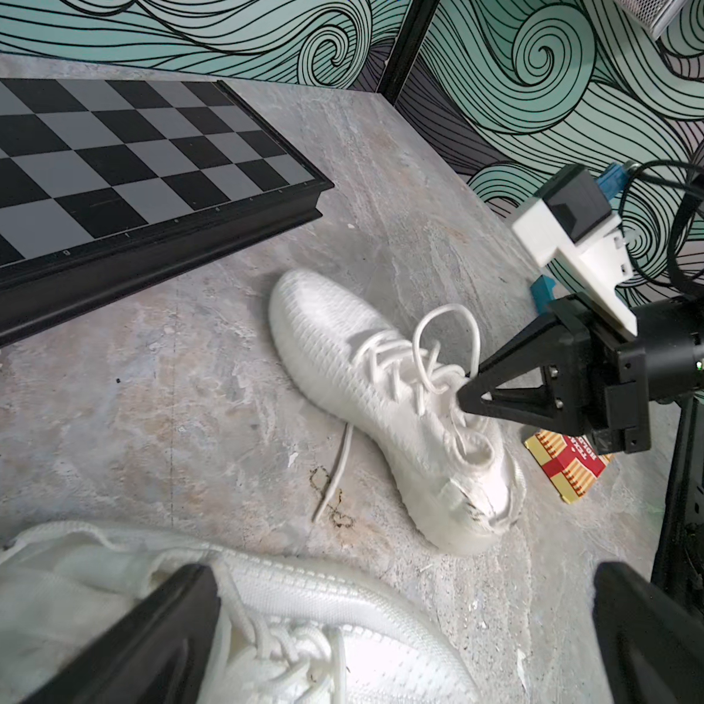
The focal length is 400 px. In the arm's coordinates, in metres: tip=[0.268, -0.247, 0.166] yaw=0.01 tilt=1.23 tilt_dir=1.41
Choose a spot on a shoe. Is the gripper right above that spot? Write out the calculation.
Shoe: at (318, 636)
Spot straight below the gripper: (289, 647)
Error right in the image ≈ 0.013 m
Error up in the image ≈ 0.005 m
Image right, in the arm's axes = (cos(yaw), sin(yaw)) = (cos(0.01), sin(0.01)) = (1.000, 0.010)
Image up, in the arm's axes = (-sin(yaw), cos(yaw)) = (-0.010, 1.000)
Move = error right × image right + error up × image up = 0.013 × (1.000, 0.010) + 0.005 × (-0.010, 1.000) = (0.013, 0.005) m
New position = tip + move = (0.268, -0.247) + (0.013, 0.005) = (0.281, -0.242) m
Length of the move = √(0.013² + 0.005²) = 0.014 m
Lined up (within 0.02 m)? 0.014 < 0.02, so yes
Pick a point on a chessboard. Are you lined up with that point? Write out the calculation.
Chessboard: at (37, 196)
Spot straight below the gripper: (289, 647)
Error right in the image ≈ -0.190 m
Error up in the image ≈ 0.197 m
Image right, in the arm's axes = (cos(yaw), sin(yaw)) = (cos(0.01), sin(0.01)) = (1.000, 0.010)
Image up, in the arm's axes = (-sin(yaw), cos(yaw)) = (-0.010, 1.000)
Move = error right × image right + error up × image up = -0.190 × (1.000, 0.010) + 0.197 × (-0.010, 1.000) = (-0.192, 0.195) m
New position = tip + move = (0.268, -0.247) + (-0.192, 0.195) = (0.076, -0.052) m
Length of the move = √((-0.192)² + 0.195²) = 0.274 m
Lined up (within 0.02 m)? 0.274 ≥ 0.02, so no
